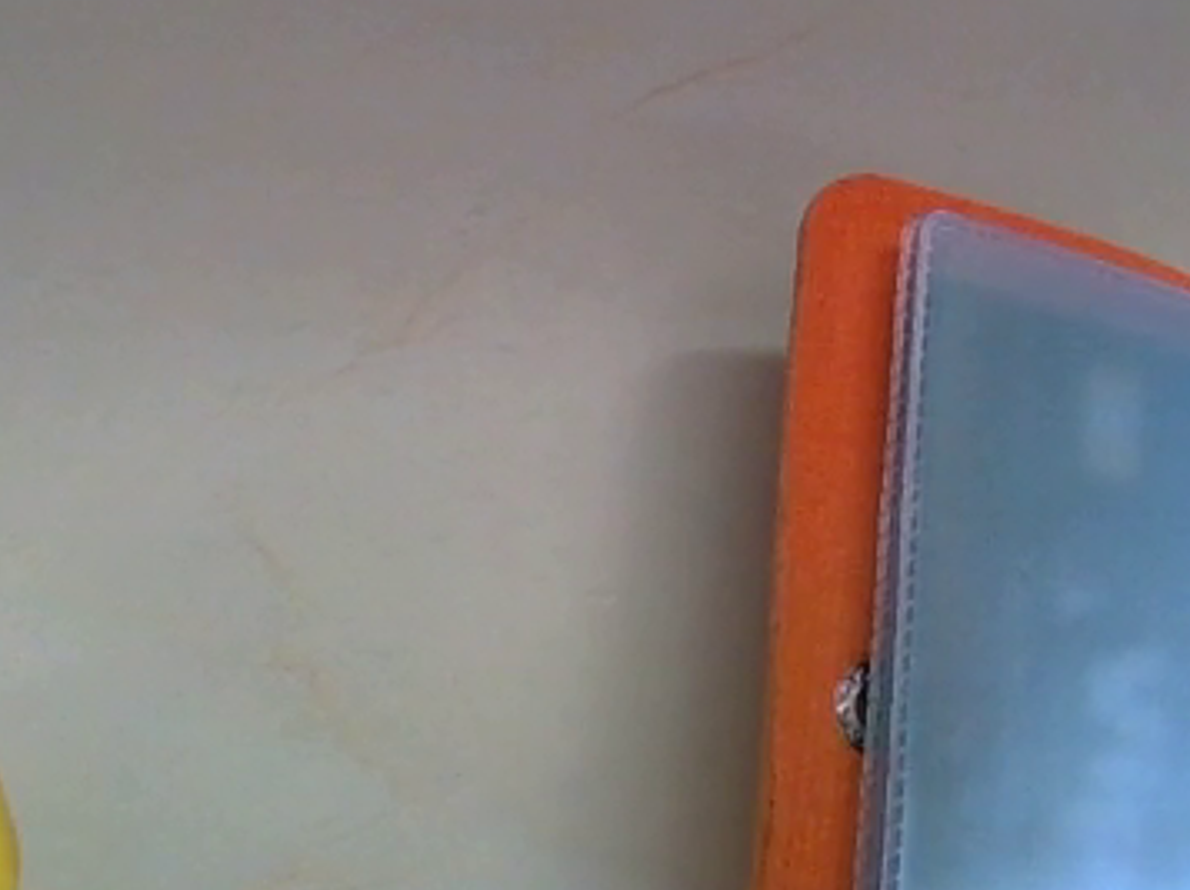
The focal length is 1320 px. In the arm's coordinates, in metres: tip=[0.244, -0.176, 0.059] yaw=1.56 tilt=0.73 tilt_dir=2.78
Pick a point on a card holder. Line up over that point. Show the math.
Card holder: at (1071, 685)
Where the gripper would land: (530, 750)
Offset right in the picture ~ 0.048 m
Offset up in the picture ~ 0.008 m
Picture right, in the arm's axes = (cos(yaw), sin(yaw)) = (cos(1.56), sin(1.56)) = (0.011, 1.000)
Picture up, in the arm's axes = (-sin(yaw), cos(yaw)) = (-1.000, 0.011)
Move = offset right * picture right + offset up * picture up = 0.048 * (0.011, 1.000) + 0.008 * (-1.000, 0.011) = (-0.007, 0.048) m
Goal = tip + move = (0.244, -0.176) + (-0.007, 0.048) = (0.237, -0.128) m
Distance to move = sqrt((-0.007)**2 + 0.048**2) = 0.049 m
Lined up already (within 0.02 m)? 0.049 >= 0.02, so no
